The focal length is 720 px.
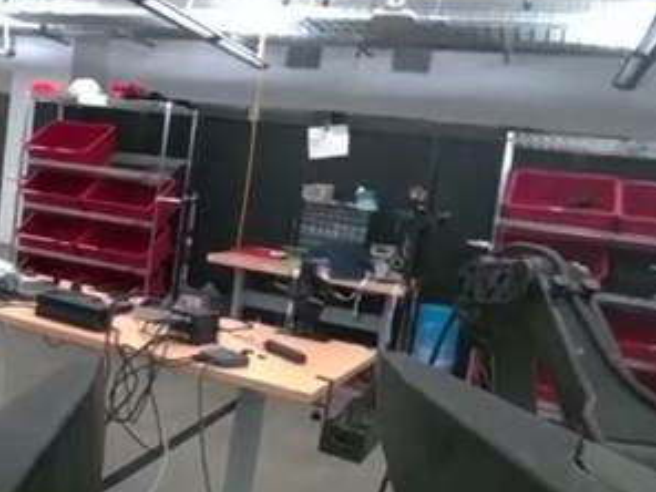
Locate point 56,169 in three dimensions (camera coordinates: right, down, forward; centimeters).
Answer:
(-216.6, -61.8, 546.4)

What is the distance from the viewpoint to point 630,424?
0.501 m

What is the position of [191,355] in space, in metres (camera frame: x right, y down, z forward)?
(-0.401, 0.321, 2.063)

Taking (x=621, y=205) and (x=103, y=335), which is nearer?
(x=103, y=335)

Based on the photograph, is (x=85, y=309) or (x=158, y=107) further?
(x=158, y=107)

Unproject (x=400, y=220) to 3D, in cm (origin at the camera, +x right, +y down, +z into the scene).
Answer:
(45.1, -16.8, 502.6)

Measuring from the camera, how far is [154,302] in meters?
2.569

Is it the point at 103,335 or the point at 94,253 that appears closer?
the point at 103,335

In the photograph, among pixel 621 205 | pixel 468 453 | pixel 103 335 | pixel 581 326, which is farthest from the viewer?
pixel 621 205

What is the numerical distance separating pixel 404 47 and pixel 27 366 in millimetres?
3438

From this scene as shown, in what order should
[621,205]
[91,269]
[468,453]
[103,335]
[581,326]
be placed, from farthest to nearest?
1. [91,269]
2. [621,205]
3. [103,335]
4. [581,326]
5. [468,453]

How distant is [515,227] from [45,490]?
4838 mm

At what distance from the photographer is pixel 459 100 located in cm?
530.8

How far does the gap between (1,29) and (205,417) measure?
3.752 meters

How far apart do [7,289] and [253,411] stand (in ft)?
3.231

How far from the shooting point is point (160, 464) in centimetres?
317.1

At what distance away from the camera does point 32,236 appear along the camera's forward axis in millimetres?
5399

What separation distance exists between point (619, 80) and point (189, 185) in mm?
2975

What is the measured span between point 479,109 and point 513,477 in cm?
538.8

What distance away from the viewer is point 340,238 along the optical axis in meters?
5.116

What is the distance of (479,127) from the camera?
5.046 metres

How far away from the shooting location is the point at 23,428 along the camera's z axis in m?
0.073

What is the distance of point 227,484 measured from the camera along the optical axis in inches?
97.02
